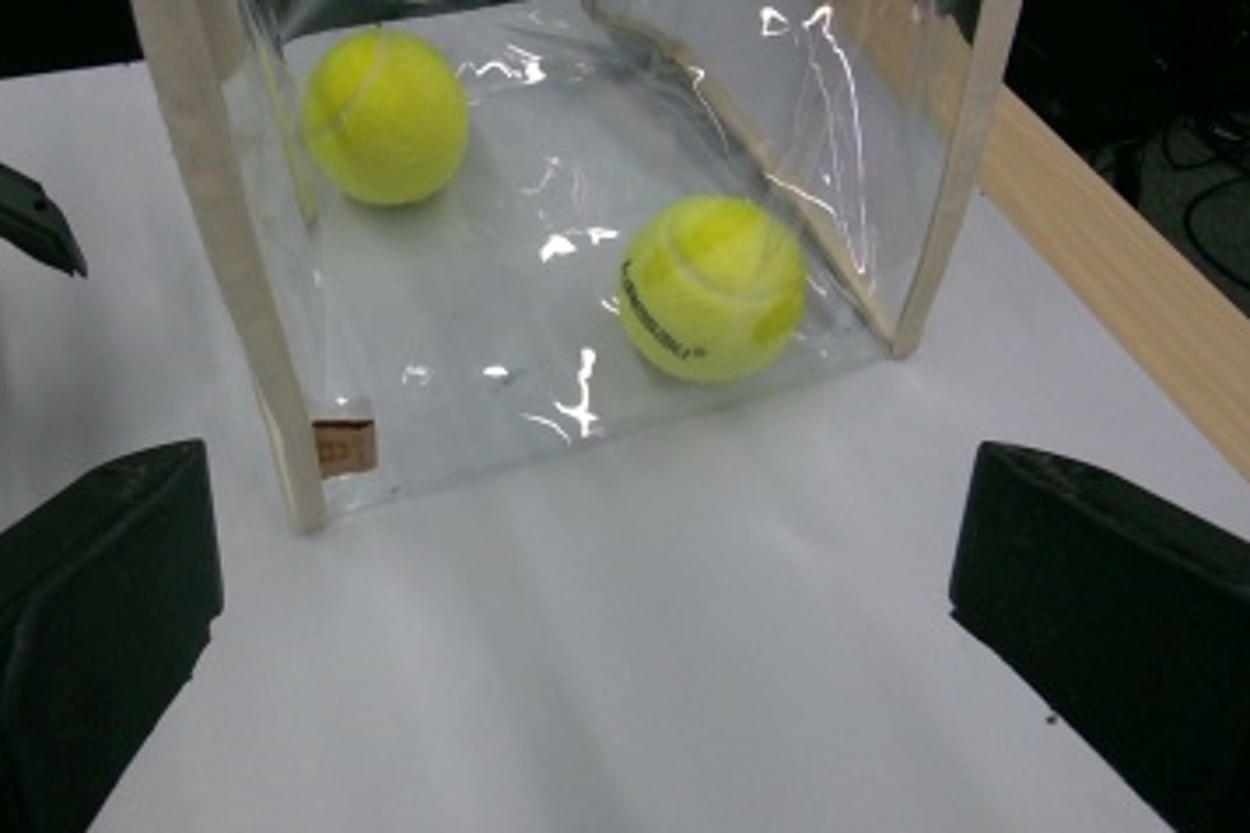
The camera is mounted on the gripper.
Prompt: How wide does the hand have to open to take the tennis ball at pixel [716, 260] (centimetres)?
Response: Something like 6.2 centimetres.

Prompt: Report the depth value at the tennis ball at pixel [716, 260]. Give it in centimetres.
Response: About 24.8 centimetres from the camera.

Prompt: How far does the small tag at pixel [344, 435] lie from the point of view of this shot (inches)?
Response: Close to 8.6 inches.

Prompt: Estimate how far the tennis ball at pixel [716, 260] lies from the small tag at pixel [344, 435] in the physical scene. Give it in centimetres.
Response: It comes to 13.1 centimetres.

